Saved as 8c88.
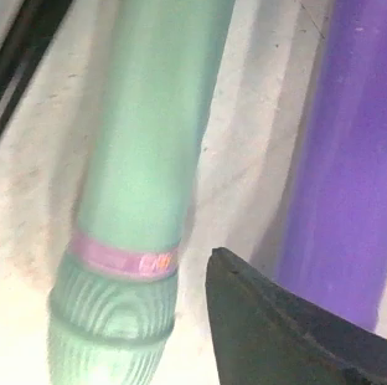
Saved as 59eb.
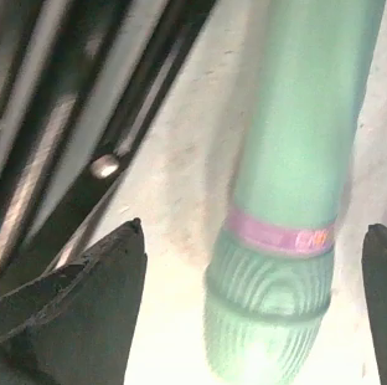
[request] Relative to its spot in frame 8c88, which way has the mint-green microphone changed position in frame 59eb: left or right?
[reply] right
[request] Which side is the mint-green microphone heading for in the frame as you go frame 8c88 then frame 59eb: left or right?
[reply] right
